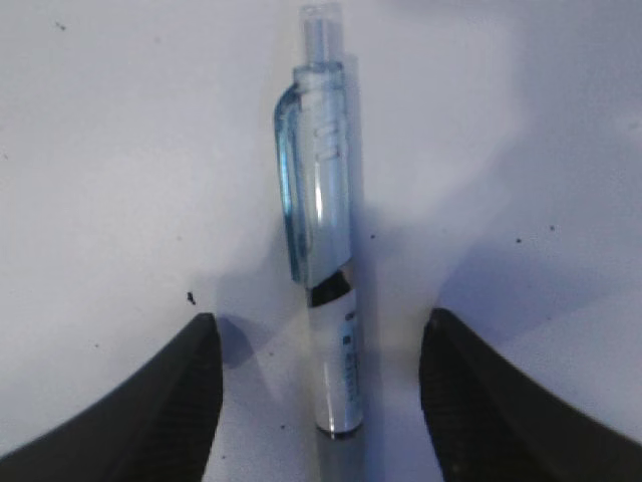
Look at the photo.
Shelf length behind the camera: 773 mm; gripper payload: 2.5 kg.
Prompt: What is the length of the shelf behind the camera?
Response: 773 mm

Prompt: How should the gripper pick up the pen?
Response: Close the two fingers gently around the sides of its barrel and lift it straight up.

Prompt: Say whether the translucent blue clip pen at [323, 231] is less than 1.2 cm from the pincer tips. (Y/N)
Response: N

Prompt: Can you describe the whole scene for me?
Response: A pen with a clear bluish upper part and clip lies on a pale surface dotted with small dark specks. Two dark gripper fingers reach in from the lower left and lower right, one on either side of it. Soft shadows fall across the surface.

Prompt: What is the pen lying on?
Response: A pale, speckled flat surface

